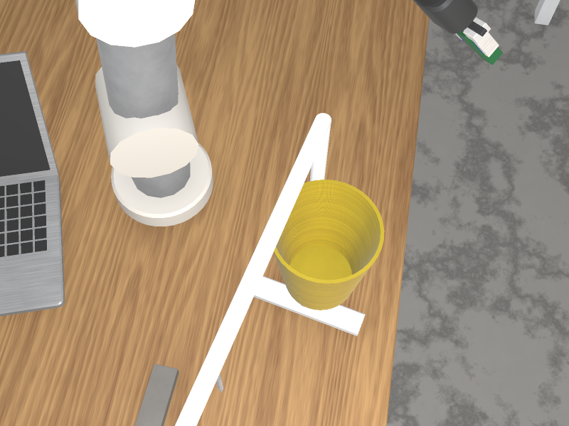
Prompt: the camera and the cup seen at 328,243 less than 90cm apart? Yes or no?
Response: yes

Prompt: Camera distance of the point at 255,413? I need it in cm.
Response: 95.8cm

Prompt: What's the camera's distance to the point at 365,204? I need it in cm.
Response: 62.4cm

